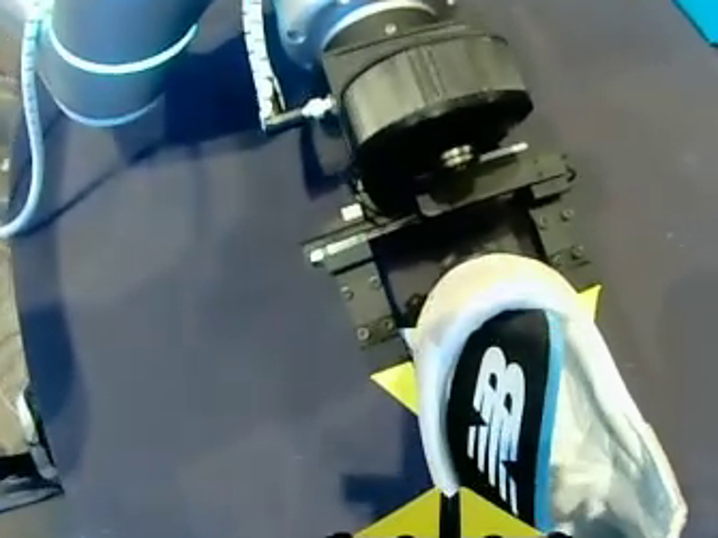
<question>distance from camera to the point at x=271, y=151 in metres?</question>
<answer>0.301 meters.</answer>
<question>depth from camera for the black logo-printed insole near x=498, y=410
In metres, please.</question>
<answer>0.148 meters.</answer>
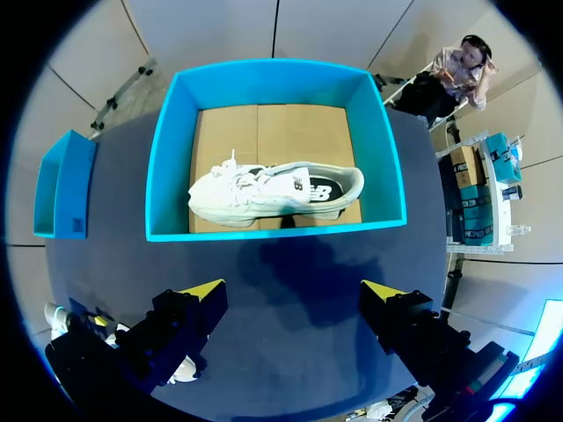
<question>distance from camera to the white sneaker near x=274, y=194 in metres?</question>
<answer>0.255 meters.</answer>
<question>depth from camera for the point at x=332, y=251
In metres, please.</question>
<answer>0.364 meters.</answer>
